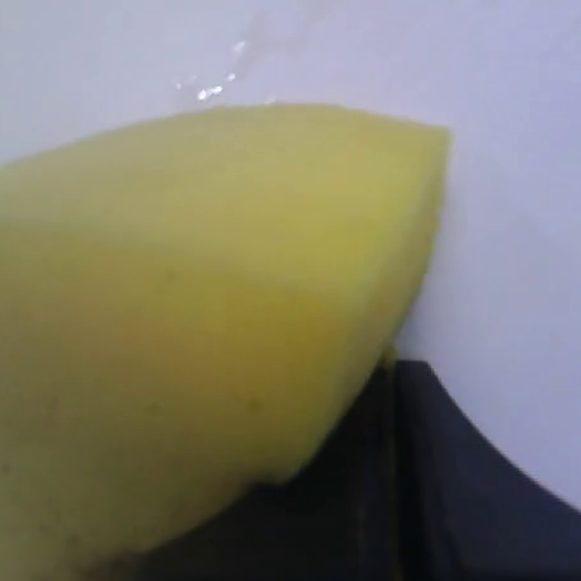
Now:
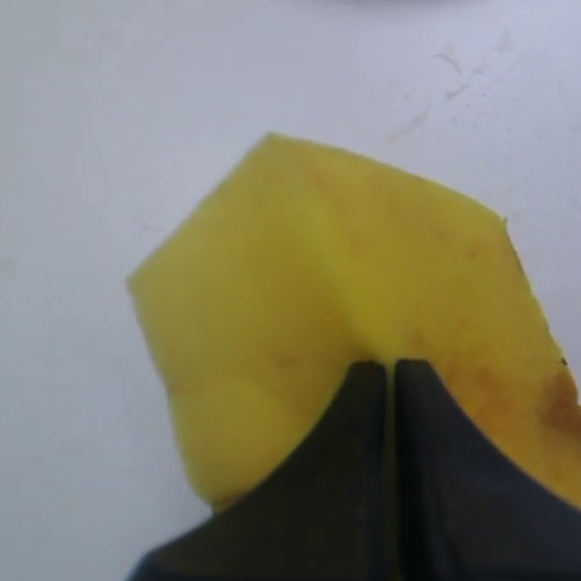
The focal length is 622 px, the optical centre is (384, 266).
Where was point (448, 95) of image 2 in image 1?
out of view
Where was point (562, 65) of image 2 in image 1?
out of view
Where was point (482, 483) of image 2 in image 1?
on the gripper
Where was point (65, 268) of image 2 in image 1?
out of view
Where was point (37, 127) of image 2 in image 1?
out of view
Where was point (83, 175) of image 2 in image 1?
out of view
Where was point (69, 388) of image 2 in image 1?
out of view
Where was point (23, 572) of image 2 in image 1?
out of view
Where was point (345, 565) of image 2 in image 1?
on the gripper
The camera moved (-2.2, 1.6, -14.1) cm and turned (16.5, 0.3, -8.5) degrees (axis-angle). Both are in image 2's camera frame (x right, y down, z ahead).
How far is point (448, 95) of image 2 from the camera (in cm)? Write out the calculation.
Match in image 1: out of view, so can't triangulate
Depth by eye: about 27.5 cm
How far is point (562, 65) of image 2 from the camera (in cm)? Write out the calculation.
Match in image 1: out of view, so can't triangulate
Depth by eye: about 27.1 cm
